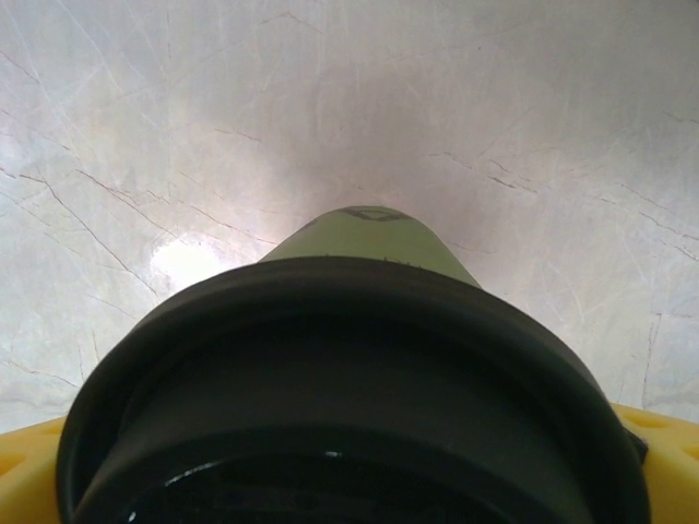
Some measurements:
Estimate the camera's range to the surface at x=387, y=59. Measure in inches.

5.5

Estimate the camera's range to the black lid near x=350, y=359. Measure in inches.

2.1

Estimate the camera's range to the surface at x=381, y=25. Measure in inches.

5.4

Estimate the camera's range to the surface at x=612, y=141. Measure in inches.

5.6

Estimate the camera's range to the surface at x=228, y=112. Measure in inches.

5.9

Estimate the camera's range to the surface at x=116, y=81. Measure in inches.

5.9

